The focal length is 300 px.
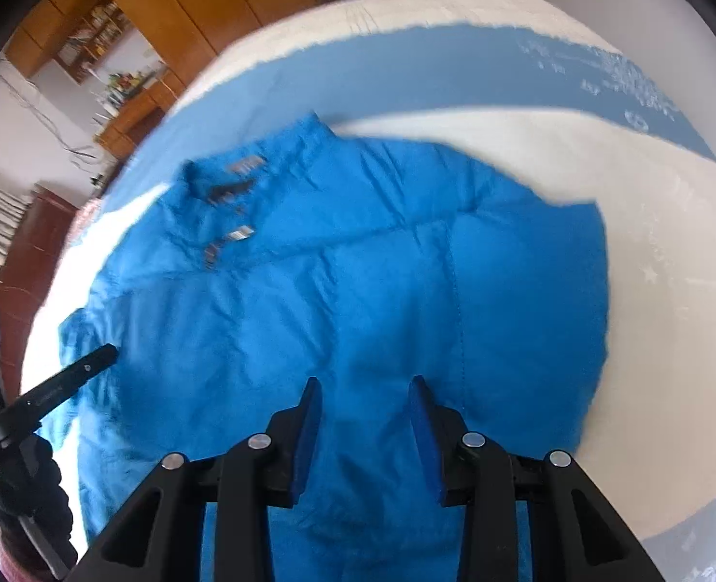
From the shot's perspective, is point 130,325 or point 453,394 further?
point 130,325

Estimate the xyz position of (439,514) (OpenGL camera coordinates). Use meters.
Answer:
(0.036, -0.100, -0.101)

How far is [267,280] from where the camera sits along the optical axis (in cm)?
17.2

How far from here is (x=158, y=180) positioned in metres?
0.33

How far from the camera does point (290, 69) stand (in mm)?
350

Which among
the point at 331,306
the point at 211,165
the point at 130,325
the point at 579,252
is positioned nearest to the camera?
the point at 579,252

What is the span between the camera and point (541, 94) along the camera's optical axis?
0.658 feet

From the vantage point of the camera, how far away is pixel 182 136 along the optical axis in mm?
373

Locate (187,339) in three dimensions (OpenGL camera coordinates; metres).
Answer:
(-0.116, -0.031, -0.173)

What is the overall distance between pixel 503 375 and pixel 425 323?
0.04m

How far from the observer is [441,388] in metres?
0.12

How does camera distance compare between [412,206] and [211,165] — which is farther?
[211,165]

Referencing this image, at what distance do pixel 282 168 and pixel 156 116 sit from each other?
2509 mm

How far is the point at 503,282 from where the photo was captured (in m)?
0.13

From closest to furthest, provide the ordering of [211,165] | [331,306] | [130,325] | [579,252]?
1. [579,252]
2. [331,306]
3. [130,325]
4. [211,165]

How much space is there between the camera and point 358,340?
0.14 m

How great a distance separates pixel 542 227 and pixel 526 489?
11.9 centimetres

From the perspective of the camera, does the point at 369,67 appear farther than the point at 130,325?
Yes

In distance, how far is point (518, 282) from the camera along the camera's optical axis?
0.12m

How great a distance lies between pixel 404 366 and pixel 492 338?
4.3 centimetres

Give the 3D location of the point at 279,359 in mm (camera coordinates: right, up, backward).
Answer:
(-43, -36, -153)

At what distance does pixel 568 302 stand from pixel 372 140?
0.570 ft

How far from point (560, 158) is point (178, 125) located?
0.58 metres
